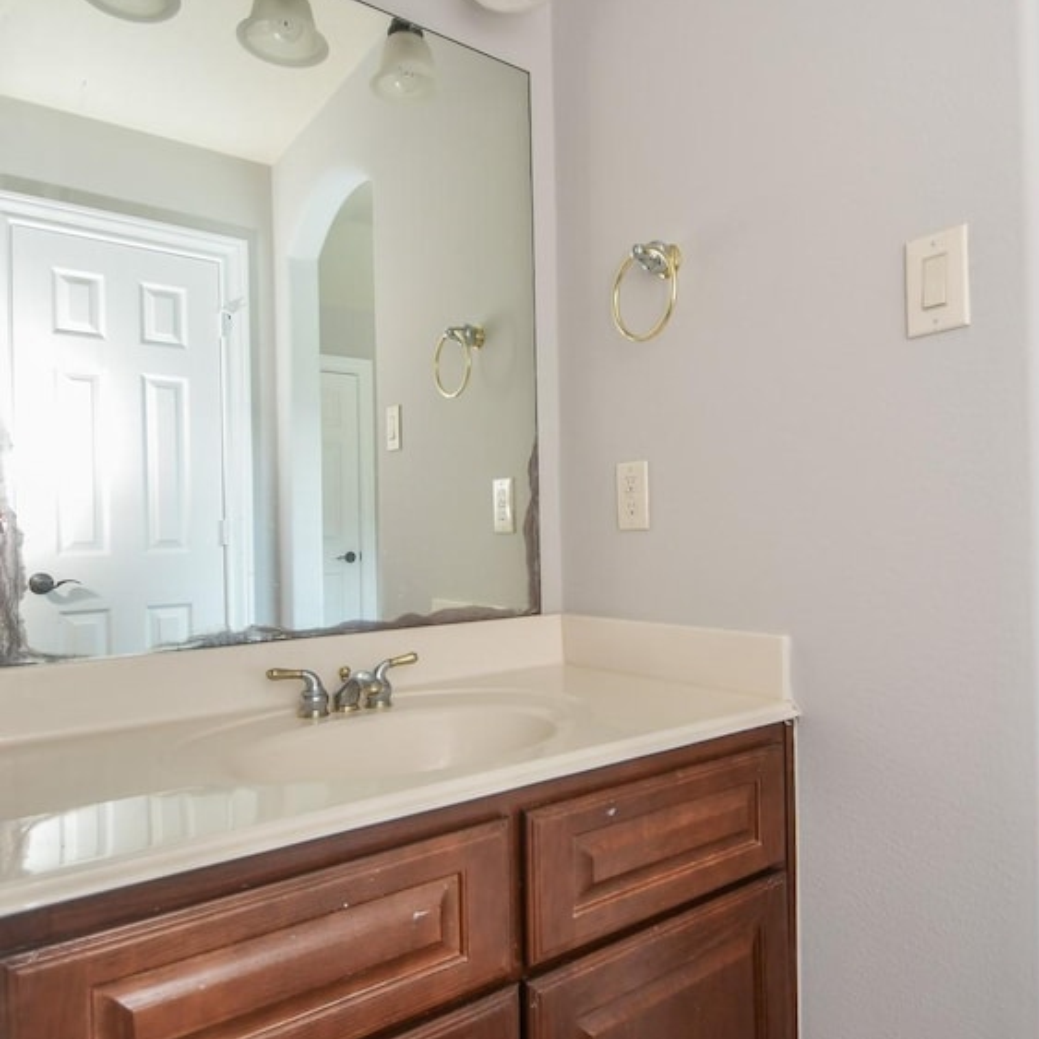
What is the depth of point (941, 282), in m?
0.977
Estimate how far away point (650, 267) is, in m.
1.335
